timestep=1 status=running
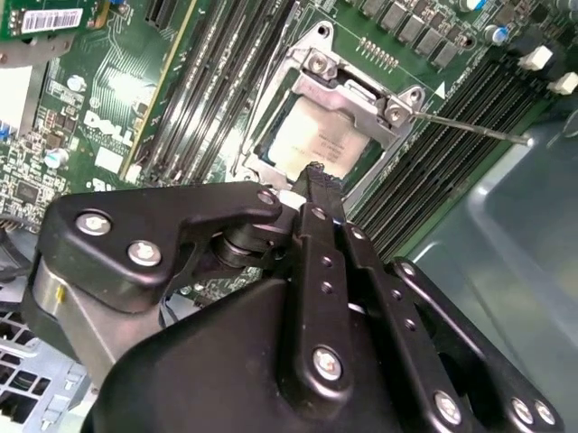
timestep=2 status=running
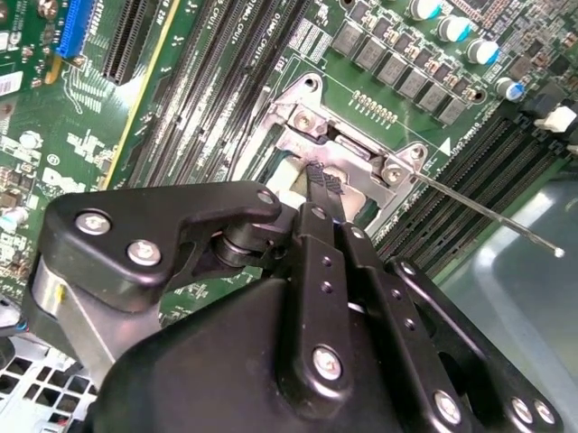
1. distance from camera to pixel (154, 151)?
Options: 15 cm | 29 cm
15 cm
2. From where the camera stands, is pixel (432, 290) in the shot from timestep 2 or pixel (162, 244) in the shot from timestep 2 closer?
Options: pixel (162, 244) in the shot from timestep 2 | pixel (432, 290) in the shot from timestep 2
pixel (162, 244) in the shot from timestep 2
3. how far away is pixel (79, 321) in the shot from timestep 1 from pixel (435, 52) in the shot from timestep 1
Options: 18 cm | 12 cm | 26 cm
18 cm
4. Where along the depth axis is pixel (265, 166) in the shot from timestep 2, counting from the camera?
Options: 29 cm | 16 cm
16 cm
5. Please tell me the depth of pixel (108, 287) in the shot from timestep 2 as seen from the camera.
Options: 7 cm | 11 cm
7 cm
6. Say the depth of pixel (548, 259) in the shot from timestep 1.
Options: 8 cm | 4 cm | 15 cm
15 cm
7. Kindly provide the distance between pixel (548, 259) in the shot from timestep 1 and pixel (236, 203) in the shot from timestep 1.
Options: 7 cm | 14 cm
14 cm
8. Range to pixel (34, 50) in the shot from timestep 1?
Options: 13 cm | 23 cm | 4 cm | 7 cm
13 cm
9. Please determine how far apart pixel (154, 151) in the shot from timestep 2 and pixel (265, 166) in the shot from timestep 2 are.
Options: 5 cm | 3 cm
5 cm
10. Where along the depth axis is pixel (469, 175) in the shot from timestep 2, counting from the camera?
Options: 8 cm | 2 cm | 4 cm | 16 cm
16 cm
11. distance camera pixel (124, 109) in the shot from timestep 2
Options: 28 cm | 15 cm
15 cm
